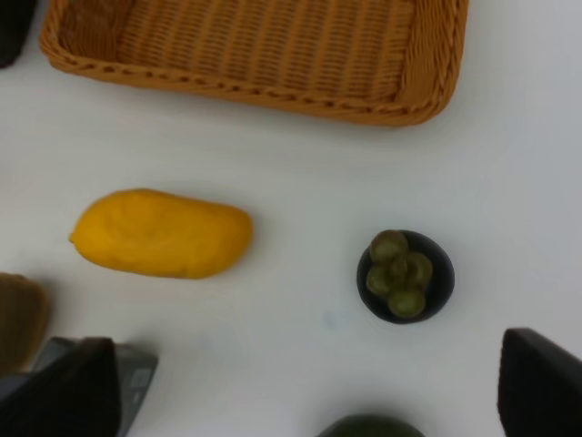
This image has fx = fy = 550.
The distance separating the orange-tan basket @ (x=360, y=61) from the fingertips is 37.9 cm.
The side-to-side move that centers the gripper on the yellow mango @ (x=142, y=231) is 9.7 cm to the left.
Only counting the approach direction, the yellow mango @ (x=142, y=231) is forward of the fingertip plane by 24.8 cm.
